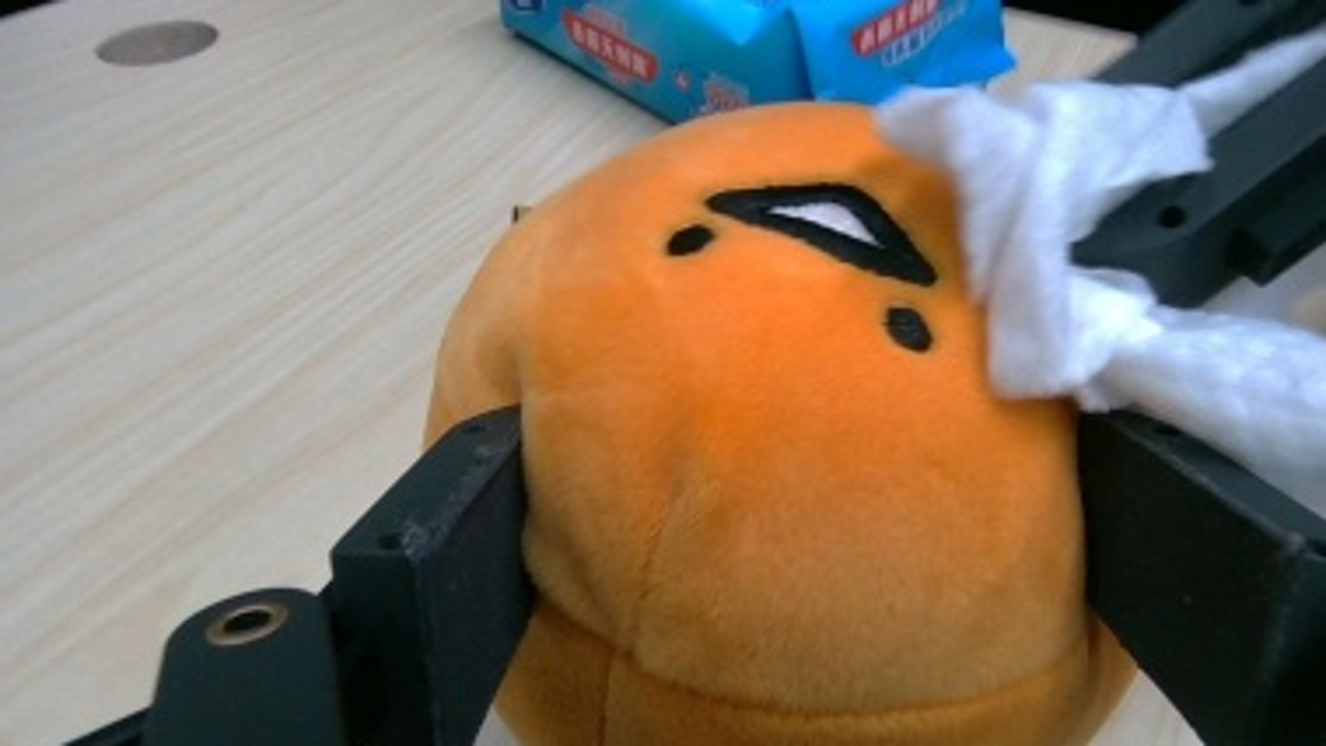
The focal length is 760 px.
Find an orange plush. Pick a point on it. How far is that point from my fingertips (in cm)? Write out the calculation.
Where the fingertips would meet: pixel (806, 450), depth ≈ 11.4 cm
Orange plush: pixel (816, 649), depth ≈ 6.9 cm
Ahead = object depth - fingertip depth = 6.9 - 11.4 = -4.5 cm
Right of the fingertips ≈ -0.3 cm
Down from the fingertips ≈ 1.5 cm
Total distance = sqrt(ahead^2 + right^2 + down^2) = sqrt((-4.5)^2 + (-0.3)^2 + 1.5^2) = 4.8 cm
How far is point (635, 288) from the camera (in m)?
0.082
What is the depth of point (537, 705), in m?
0.085
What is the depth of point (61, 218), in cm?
25.8
